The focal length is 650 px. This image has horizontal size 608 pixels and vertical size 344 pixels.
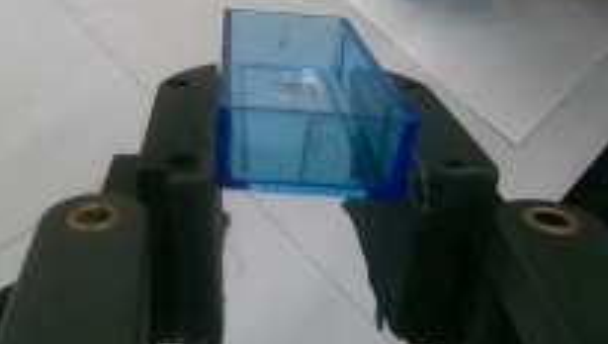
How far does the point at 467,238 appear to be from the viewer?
0.091m

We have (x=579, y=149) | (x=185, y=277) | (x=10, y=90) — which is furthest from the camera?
(x=579, y=149)

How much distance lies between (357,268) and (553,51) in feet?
0.504

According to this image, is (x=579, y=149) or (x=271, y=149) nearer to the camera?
(x=271, y=149)

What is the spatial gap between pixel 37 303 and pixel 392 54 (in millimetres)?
223

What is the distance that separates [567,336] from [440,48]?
0.744ft

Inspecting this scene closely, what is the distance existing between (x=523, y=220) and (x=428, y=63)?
0.196 meters

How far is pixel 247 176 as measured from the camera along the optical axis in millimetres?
93

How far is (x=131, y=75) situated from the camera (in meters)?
0.224

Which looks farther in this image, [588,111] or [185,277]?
[588,111]

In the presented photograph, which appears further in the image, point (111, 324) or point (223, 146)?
point (223, 146)

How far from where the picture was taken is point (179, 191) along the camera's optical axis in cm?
8.1

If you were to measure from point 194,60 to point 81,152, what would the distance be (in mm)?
57

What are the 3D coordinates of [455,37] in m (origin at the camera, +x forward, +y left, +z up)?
(0.284, -0.064, 0.058)

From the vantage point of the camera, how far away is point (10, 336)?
0.058m

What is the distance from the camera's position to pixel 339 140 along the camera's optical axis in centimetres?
9.2

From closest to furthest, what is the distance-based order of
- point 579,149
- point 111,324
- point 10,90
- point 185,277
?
point 111,324 → point 185,277 → point 10,90 → point 579,149

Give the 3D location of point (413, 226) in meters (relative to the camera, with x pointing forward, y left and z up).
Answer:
(0.091, -0.015, -0.008)

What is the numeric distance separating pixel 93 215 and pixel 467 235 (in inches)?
1.97

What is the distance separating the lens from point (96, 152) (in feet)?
0.668

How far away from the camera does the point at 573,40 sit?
0.308 m

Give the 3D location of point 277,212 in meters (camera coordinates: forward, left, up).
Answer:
(0.212, 0.009, -0.013)

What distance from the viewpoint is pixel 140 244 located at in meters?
0.073
